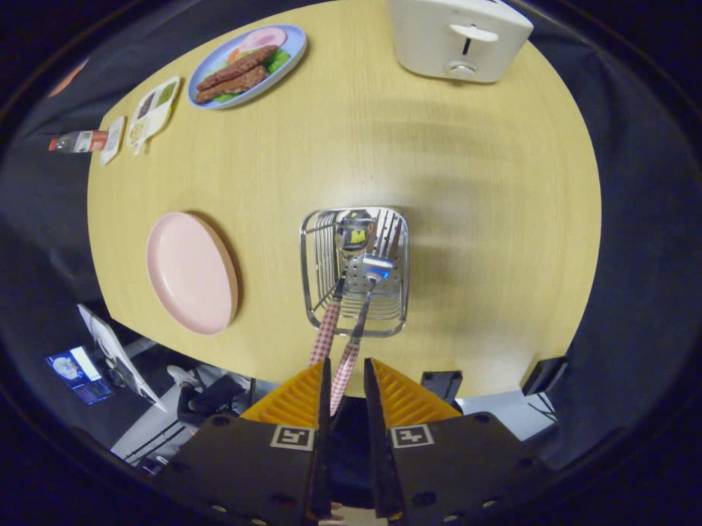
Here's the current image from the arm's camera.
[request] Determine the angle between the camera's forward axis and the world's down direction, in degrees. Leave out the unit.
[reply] 18
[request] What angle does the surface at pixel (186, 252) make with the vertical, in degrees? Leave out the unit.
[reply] 86
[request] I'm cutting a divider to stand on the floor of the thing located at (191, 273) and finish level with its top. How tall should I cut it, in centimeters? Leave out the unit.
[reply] 2.2
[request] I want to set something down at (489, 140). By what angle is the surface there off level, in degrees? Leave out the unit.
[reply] 0
